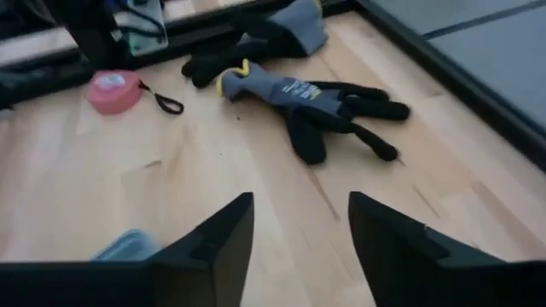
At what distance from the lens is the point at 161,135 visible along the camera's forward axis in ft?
1.012

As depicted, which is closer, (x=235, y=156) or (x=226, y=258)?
(x=226, y=258)

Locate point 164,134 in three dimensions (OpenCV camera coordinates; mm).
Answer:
(-125, -23, 309)

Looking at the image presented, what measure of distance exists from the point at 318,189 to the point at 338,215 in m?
0.029

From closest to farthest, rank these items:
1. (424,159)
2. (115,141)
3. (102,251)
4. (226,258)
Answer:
(226,258), (102,251), (424,159), (115,141)

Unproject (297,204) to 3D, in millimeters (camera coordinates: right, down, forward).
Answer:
(19, 43, 243)

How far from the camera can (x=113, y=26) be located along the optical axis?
1.147 feet

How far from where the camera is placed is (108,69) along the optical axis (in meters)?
0.366

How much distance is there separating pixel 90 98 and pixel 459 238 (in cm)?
40.8

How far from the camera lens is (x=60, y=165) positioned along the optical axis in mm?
293

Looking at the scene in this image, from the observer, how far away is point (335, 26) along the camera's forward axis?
0.413 m

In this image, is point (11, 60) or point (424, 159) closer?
point (424, 159)

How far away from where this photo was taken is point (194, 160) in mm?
282

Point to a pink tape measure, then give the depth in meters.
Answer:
[115, 89], 0.335 meters

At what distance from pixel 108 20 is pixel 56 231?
9.95 inches

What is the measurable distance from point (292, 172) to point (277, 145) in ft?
0.121

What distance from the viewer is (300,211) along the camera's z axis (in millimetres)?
239

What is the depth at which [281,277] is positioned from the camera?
207mm
